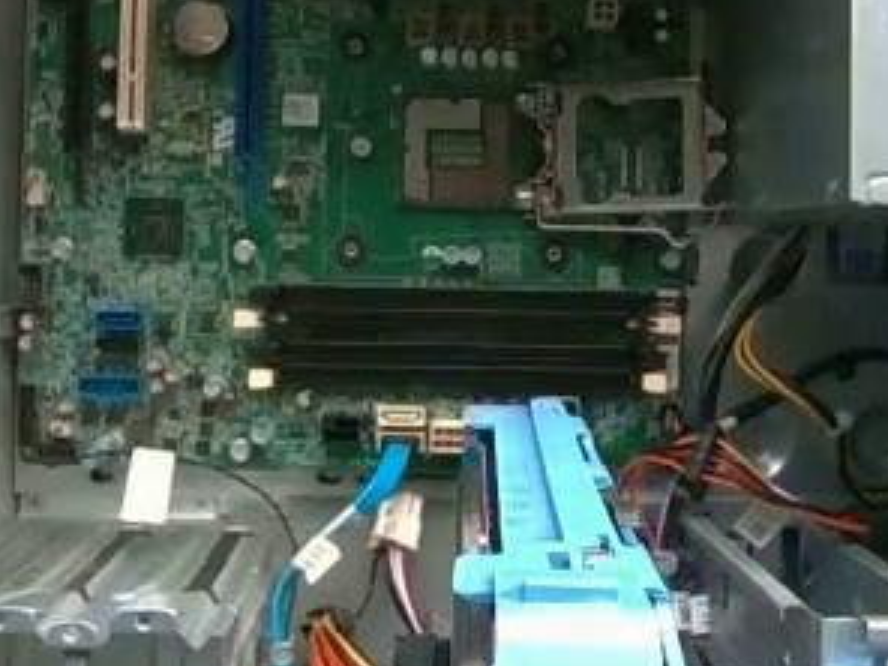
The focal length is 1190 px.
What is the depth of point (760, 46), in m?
0.383
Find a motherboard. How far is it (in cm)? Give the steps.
Pixel: (370, 136)
Edges: (25, 131), (714, 152)
Size in pixels = sqrt((714 - 25)^2 + (152 - 131)^2) = 689 px
Physical size ≈ 24.8 cm
Distance from the camera = focal length * physical size / size in pixels = 1190 * 24.8 / 689 = 42.8 cm
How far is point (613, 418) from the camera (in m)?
0.439
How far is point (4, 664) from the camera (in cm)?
43.1
